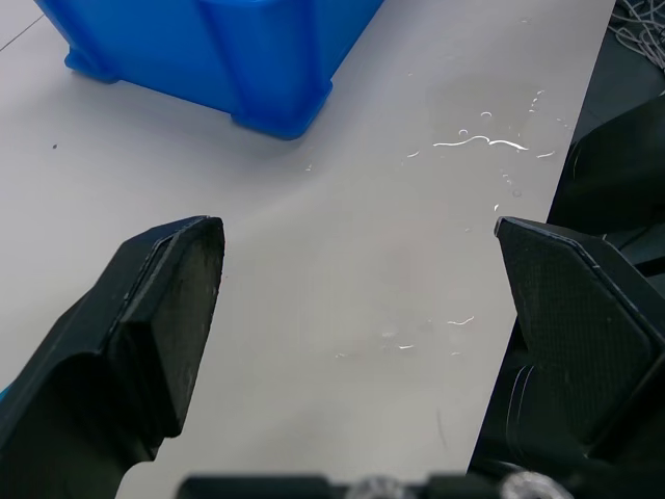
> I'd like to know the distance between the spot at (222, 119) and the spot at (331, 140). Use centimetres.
7.1 centimetres
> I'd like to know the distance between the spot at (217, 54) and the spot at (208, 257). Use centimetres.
15.3 centimetres
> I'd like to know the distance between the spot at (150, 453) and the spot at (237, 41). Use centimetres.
17.7 centimetres
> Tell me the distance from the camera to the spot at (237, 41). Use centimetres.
18.6 centimetres
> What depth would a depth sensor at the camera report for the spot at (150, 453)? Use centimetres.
6.6 centimetres
